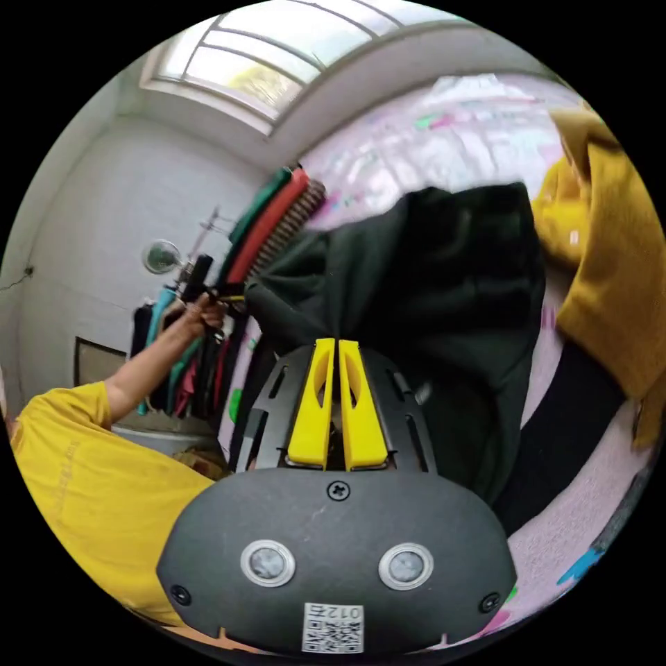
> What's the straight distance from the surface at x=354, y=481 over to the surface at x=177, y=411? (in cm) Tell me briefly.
93.6 cm
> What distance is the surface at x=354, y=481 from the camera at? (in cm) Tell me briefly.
Roughly 4.5 cm from the viewpoint.
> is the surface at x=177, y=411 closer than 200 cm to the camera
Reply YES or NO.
YES
